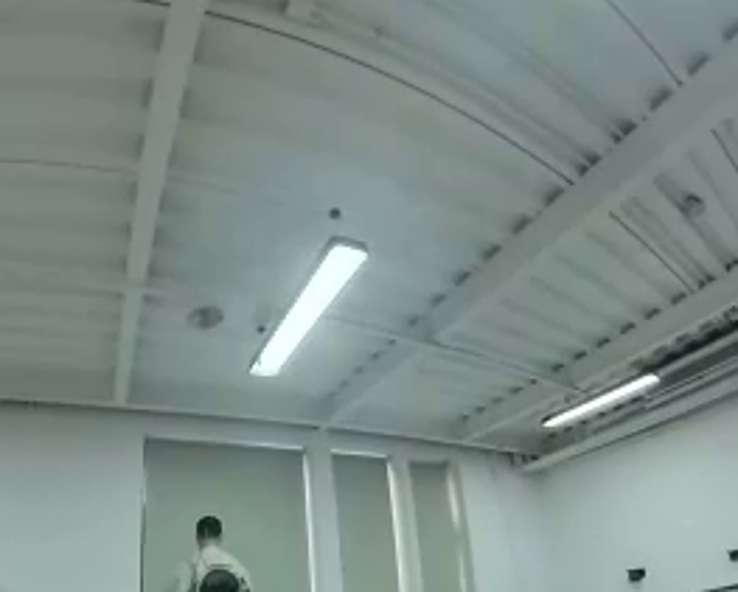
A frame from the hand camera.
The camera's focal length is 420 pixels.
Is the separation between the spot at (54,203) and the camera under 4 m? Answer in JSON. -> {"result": true}
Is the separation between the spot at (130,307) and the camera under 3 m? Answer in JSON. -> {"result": true}
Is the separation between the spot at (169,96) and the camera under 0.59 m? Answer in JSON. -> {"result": false}
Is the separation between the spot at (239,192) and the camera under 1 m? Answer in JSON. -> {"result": false}
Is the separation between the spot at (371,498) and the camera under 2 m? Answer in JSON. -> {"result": false}
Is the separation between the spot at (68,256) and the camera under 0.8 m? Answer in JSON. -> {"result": false}
